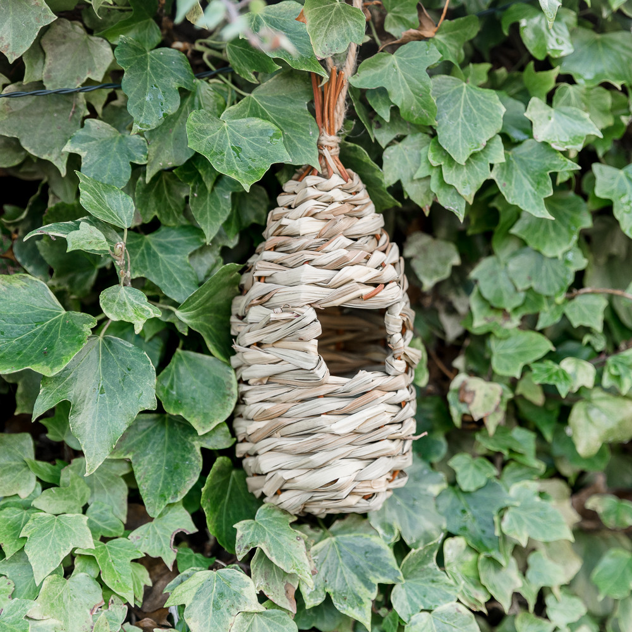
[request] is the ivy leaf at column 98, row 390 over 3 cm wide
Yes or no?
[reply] Yes.
